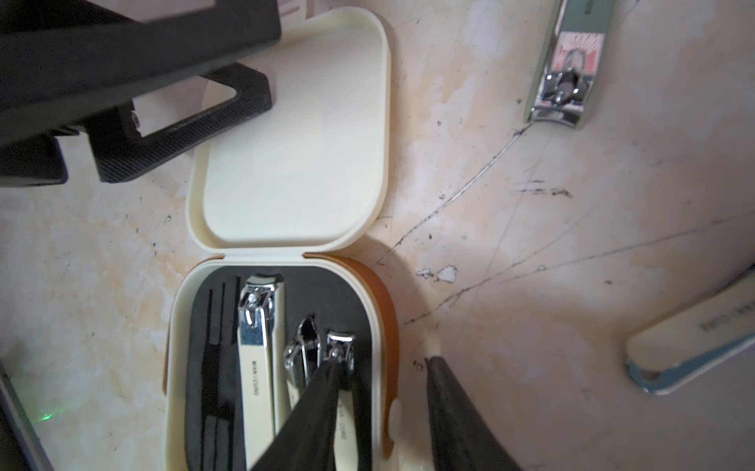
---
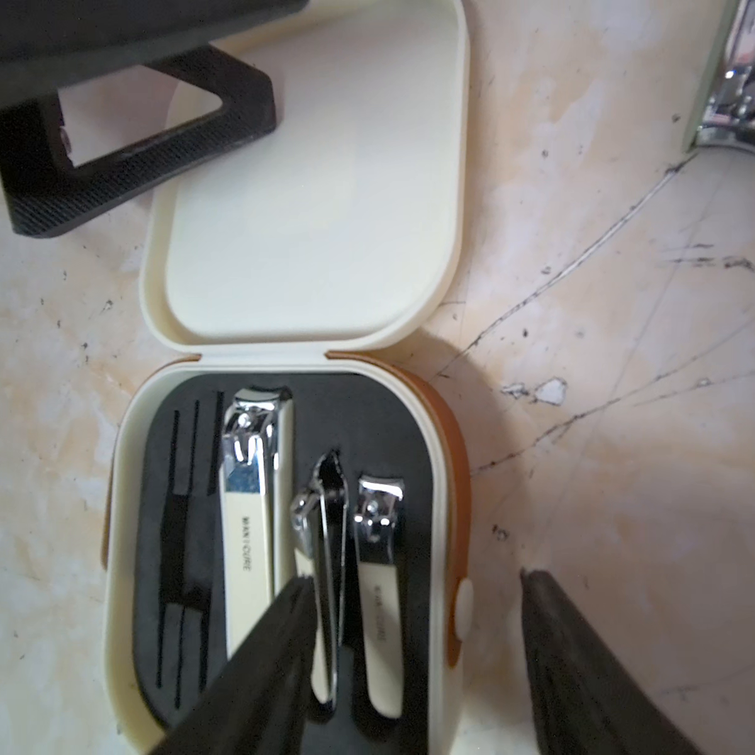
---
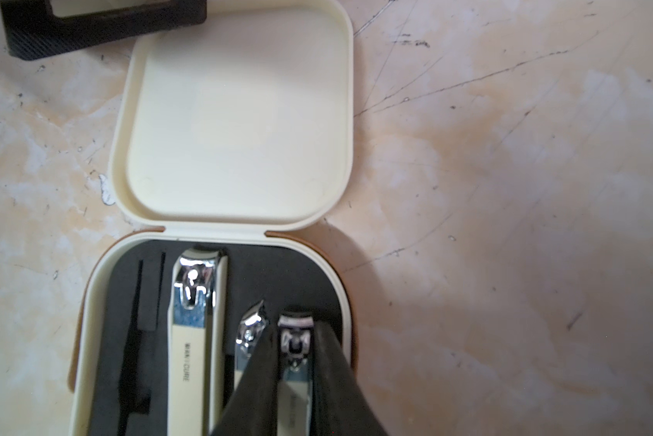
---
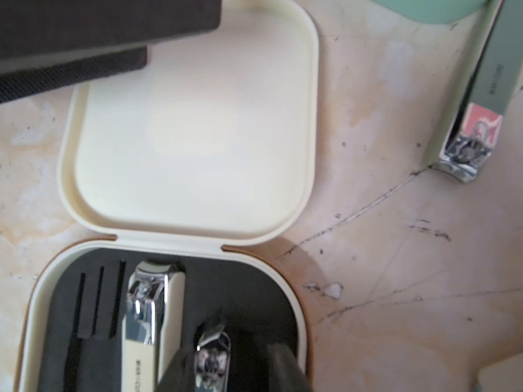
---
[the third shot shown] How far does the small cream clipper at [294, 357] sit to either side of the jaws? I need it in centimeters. 0.1 cm right or so.
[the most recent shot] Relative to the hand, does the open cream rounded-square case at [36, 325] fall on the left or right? The open cream rounded-square case at [36, 325]? left.
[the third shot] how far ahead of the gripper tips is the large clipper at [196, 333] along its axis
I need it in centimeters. 0.9 cm along the approach axis.
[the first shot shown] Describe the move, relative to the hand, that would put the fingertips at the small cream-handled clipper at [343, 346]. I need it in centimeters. It's 1.3 cm left, 0.5 cm up and 1.1 cm forward.
